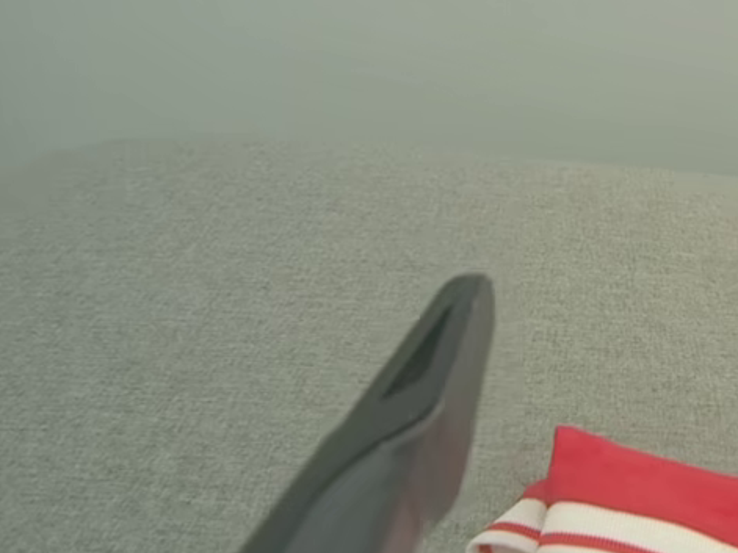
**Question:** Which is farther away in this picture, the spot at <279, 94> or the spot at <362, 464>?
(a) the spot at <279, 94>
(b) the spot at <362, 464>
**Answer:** (a)

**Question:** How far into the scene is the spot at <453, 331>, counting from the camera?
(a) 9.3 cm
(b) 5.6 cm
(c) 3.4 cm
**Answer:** (a)

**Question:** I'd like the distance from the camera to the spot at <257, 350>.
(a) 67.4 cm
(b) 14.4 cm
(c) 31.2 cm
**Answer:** (c)

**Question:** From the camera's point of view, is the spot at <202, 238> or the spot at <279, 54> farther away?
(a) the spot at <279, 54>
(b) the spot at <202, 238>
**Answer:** (a)

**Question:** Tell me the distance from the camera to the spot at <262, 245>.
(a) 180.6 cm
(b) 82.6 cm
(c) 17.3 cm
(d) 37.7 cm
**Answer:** (d)

